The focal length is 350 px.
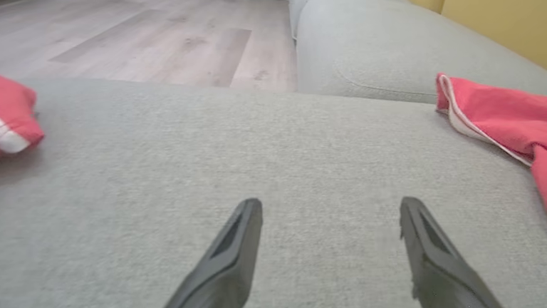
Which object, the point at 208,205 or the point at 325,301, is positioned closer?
the point at 325,301

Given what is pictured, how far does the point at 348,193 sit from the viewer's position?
8.91 inches

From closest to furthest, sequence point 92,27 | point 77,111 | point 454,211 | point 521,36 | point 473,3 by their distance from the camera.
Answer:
1. point 454,211
2. point 77,111
3. point 521,36
4. point 473,3
5. point 92,27

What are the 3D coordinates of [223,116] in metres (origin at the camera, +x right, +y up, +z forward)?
(-0.043, 0.033, 0.326)

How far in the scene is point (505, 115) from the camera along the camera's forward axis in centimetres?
31.9

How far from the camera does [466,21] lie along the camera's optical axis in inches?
48.30

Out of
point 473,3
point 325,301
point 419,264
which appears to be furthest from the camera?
point 473,3

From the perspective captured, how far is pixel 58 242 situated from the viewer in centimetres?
19.2

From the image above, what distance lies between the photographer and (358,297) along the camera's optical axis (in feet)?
0.529

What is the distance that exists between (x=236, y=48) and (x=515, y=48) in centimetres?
134.1

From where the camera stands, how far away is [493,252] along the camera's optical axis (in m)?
0.183

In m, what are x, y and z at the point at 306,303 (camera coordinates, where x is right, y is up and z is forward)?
(0.015, -0.071, 0.159)

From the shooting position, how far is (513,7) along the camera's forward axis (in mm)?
962

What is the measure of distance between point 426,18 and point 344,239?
107.2 centimetres

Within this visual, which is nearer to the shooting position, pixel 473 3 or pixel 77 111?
pixel 77 111

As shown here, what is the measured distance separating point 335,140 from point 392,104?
0.432ft

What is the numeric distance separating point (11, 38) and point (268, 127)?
6.300 ft

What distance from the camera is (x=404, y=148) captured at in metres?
0.283

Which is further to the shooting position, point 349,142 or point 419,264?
point 349,142

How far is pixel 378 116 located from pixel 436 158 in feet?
0.294

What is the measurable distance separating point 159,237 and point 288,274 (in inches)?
2.85

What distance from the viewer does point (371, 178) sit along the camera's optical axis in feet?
0.792

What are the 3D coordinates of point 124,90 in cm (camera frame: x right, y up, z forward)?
(-14.7, 6.3, 38.2)
